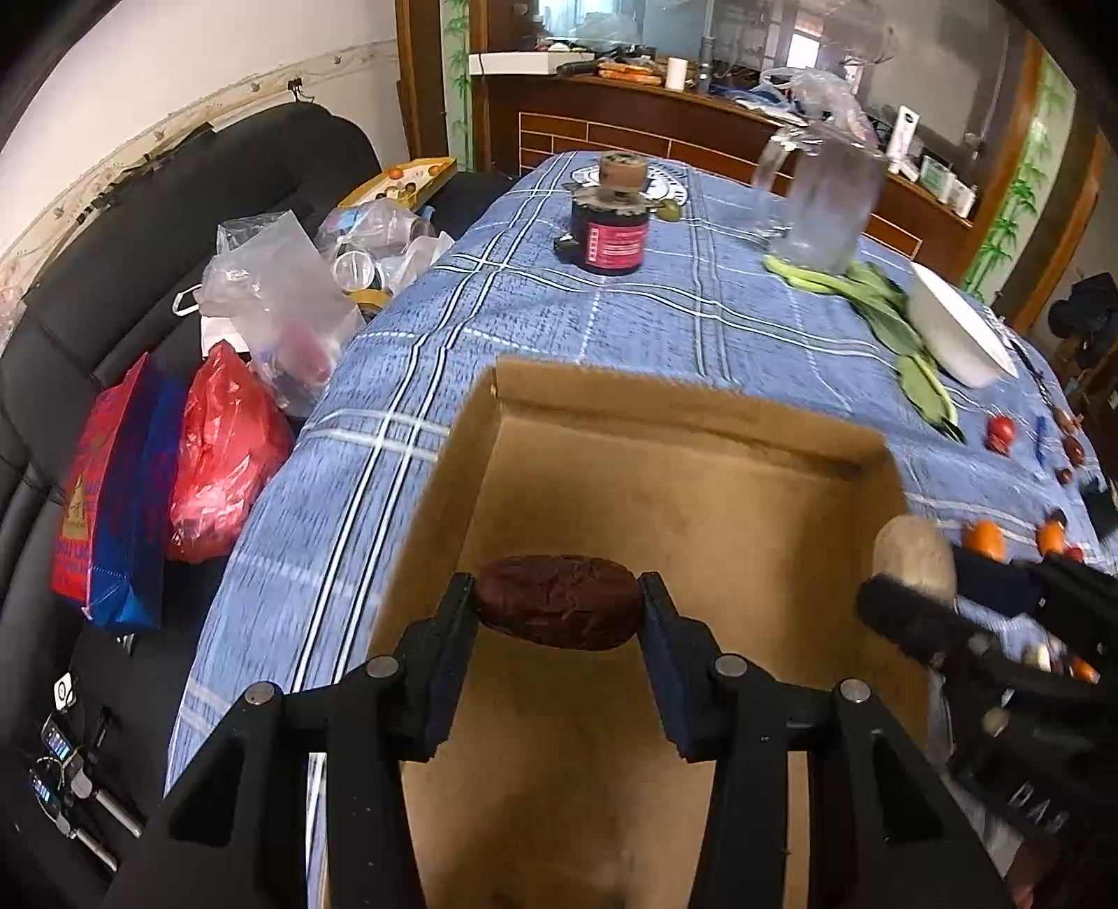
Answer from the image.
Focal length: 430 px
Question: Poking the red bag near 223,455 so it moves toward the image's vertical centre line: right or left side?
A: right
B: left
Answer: B: left

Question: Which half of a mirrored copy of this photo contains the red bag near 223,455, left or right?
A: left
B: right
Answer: B: right

